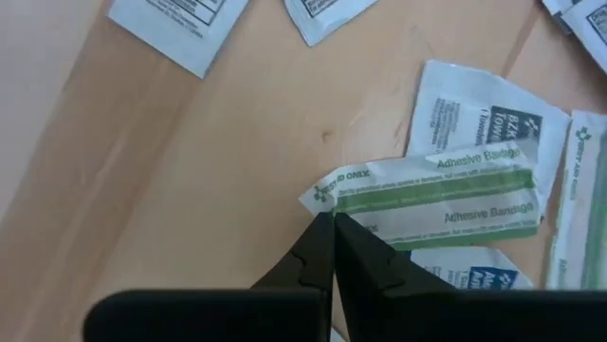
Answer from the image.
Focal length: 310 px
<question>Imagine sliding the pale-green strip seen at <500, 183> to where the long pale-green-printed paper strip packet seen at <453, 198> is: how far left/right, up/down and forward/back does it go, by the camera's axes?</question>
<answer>1.6 centimeters to the left, 0.5 centimeters down, 0.0 centimeters back</answer>
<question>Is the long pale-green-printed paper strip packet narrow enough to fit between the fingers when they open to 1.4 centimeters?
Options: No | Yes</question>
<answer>No</answer>
